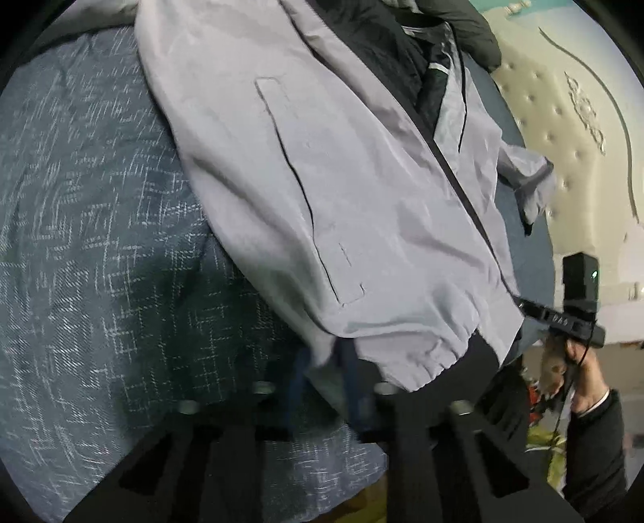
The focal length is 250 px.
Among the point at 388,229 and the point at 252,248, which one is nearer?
the point at 252,248

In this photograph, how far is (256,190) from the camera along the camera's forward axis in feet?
0.343

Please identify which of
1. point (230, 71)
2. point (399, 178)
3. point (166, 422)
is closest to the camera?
point (166, 422)

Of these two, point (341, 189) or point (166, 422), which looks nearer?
point (166, 422)

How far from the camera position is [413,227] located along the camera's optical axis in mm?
148

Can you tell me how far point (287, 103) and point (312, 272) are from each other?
0.096 m

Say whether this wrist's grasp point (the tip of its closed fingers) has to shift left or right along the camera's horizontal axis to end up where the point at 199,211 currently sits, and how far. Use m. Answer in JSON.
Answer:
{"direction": "left", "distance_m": 0.056}

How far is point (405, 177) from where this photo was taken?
0.480ft

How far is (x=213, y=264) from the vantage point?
10.2cm

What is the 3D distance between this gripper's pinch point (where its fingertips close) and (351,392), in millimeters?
52

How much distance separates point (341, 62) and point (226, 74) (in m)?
0.093

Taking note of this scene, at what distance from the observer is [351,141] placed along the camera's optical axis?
0.433 feet

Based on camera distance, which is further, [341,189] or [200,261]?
[341,189]

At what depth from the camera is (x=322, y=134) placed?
0.123m

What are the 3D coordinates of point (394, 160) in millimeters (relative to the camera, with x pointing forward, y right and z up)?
(142, 46, 73)

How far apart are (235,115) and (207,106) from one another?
0.053 feet

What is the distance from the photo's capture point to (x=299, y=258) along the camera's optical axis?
11.0cm

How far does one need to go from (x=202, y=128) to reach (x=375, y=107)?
0.125m

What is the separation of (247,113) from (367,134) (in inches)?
2.93

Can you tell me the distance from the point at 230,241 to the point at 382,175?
96 mm

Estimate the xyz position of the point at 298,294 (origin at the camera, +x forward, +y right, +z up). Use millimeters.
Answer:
(110, -11, -9)

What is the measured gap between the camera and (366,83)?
145 millimetres

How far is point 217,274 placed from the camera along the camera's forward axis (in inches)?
4.05

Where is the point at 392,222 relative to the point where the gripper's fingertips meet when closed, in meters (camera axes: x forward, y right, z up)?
(0.011, 0.042, 0.066)

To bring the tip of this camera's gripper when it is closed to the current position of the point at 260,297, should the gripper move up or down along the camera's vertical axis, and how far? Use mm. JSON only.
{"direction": "up", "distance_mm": 25}

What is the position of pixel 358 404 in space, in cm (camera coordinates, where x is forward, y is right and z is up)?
(7.3, 1.2, -4.2)

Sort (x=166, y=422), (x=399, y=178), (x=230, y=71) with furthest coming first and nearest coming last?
1. (x=399, y=178)
2. (x=230, y=71)
3. (x=166, y=422)
